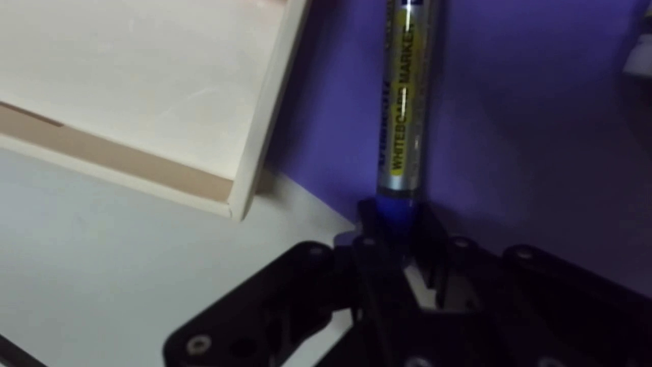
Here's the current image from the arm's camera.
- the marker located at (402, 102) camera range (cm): 14.0
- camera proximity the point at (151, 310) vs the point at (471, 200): point at (471, 200)
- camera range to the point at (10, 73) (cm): 15.8
